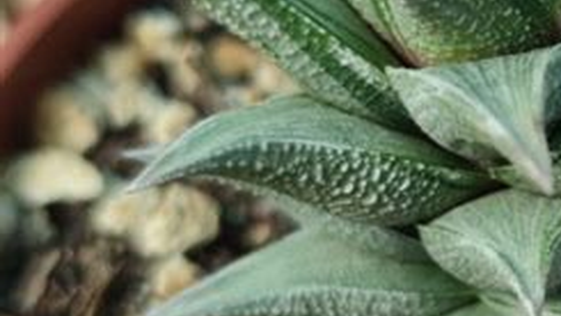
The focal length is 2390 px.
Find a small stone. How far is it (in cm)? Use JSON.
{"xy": [159, 218], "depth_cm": 20.6}
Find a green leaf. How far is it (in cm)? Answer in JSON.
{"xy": [317, 161], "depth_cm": 15.8}
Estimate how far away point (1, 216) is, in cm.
20.4
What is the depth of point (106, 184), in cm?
20.9
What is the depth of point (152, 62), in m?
0.217
